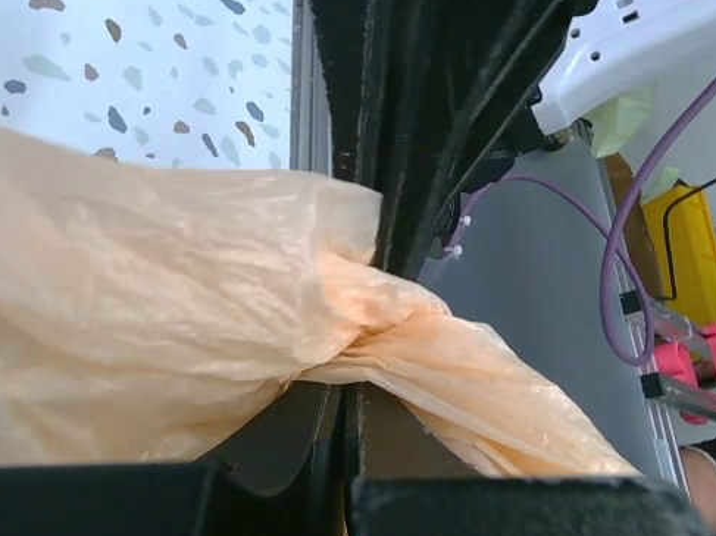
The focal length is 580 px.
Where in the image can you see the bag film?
[94, 295]

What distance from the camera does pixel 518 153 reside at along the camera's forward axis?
1.215ft

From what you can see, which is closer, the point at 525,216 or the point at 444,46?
the point at 444,46

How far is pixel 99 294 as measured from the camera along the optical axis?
9.2 centimetres

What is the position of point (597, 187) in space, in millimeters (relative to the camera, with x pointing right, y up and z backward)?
(366, 123, -856)

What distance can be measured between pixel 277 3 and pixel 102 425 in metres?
0.43

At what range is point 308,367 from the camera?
0.338 feet

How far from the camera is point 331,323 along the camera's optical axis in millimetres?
104

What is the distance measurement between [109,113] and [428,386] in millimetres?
280

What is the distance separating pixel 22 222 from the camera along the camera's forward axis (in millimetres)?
91

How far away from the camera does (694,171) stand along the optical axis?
78.69 inches

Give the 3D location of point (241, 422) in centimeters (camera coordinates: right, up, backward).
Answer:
(-2.1, -2.8, -10.4)

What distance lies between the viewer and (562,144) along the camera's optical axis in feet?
2.51

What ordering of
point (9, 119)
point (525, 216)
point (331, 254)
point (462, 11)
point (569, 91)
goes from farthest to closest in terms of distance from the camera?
point (525, 216)
point (569, 91)
point (9, 119)
point (331, 254)
point (462, 11)

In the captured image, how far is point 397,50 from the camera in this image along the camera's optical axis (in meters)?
0.09

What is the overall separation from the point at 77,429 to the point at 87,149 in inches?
9.20

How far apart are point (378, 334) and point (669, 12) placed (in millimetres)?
292

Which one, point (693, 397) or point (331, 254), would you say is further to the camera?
point (693, 397)
